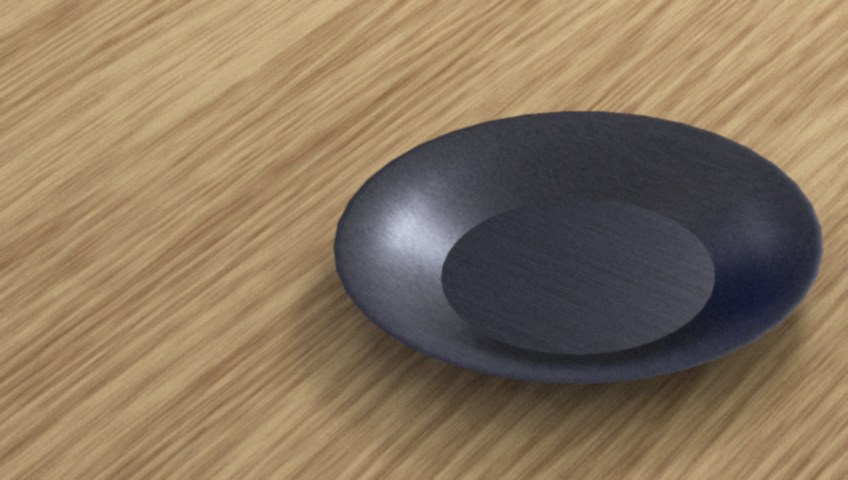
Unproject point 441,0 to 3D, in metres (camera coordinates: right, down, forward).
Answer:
(0.007, -0.102, 1.152)

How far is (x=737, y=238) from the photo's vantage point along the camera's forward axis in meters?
0.978

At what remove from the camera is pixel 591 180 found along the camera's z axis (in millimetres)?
1016

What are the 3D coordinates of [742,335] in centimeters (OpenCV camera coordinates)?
(10.7, 3.2, 91.2)

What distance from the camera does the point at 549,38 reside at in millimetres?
1122

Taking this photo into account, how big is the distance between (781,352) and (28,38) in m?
0.376

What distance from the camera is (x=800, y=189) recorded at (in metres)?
0.983

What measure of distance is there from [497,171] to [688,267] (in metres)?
0.088

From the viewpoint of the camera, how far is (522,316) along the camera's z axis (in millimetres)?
951

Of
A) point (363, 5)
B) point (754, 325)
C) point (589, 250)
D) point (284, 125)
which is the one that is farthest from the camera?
point (363, 5)

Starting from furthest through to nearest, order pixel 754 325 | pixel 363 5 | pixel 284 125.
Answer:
pixel 363 5, pixel 284 125, pixel 754 325

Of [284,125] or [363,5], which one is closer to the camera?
[284,125]

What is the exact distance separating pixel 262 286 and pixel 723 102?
213 mm

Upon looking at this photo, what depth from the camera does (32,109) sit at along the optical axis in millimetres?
1091

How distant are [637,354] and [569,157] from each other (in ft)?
0.406

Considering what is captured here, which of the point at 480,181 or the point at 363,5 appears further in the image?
the point at 363,5

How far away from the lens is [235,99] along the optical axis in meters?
1.091

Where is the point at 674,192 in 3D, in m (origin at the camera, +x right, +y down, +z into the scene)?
(0.093, -0.018, 1.005)

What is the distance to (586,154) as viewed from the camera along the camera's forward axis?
1022 mm

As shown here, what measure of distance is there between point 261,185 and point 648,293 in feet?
0.544

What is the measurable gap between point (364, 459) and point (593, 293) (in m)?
0.117

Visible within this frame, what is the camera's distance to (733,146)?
3.311 feet

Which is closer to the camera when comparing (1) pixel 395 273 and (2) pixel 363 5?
(1) pixel 395 273
